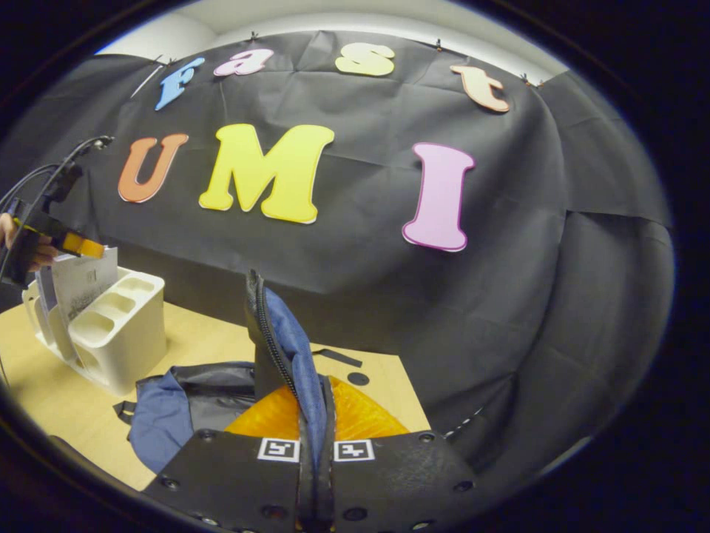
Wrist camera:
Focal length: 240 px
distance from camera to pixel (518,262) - 56 centimeters
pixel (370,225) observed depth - 58 centimeters
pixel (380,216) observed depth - 57 centimeters
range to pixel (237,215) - 59 centimeters
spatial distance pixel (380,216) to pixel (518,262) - 41 centimeters
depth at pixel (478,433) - 56 centimeters
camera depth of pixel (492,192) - 55 centimeters
